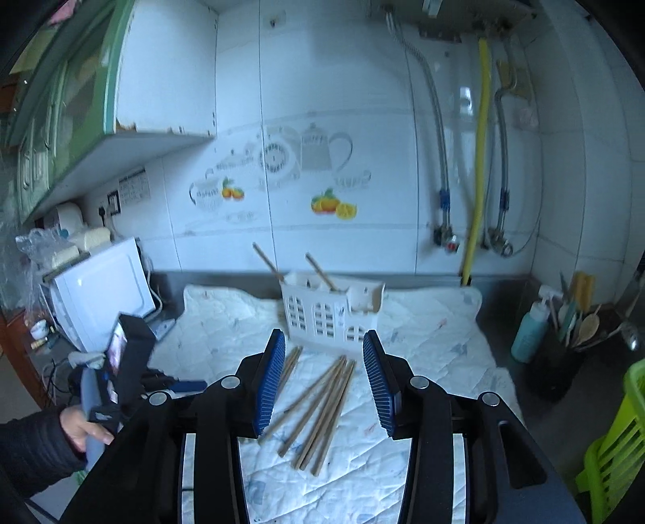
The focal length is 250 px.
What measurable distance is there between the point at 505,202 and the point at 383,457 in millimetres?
500

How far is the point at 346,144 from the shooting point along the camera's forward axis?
460 mm

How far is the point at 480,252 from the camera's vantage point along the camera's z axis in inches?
19.00

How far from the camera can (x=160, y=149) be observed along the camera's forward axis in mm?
452

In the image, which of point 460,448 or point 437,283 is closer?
point 460,448

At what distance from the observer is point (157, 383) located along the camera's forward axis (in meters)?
0.24

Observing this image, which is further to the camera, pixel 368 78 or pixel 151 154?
pixel 151 154

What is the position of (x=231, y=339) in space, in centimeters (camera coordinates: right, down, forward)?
(-20.9, 15.2, 53.6)

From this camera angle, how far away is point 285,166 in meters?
0.50

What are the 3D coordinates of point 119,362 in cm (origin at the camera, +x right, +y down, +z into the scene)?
(-18.5, 8.1, 15.9)

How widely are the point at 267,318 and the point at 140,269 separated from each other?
428mm

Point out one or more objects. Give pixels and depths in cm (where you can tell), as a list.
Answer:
- white appliance (105, 290)
- loose chopsticks (318, 407): 35.5 cm
- holder (329, 312): 43.8 cm

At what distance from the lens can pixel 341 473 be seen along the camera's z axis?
24.4 cm

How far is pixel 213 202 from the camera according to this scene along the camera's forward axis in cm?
56.6

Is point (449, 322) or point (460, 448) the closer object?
point (460, 448)

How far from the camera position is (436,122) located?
0.37 m

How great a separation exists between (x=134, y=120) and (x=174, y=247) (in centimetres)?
44.8

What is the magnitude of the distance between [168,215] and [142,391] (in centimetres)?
58.2
